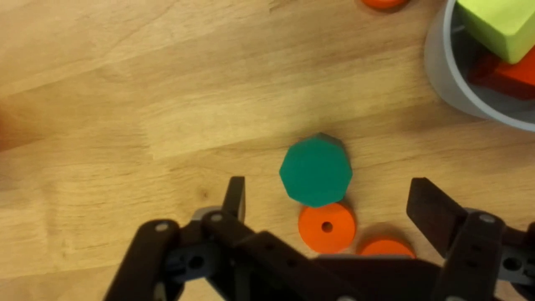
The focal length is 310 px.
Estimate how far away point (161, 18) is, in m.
0.216
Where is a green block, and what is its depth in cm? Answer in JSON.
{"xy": [316, 172], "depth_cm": 16.5}
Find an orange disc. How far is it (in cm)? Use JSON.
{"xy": [327, 223], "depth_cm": 20.1}
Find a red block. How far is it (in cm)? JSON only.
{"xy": [506, 77], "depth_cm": 14.5}
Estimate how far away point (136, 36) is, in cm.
22.1
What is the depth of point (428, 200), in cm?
14.0
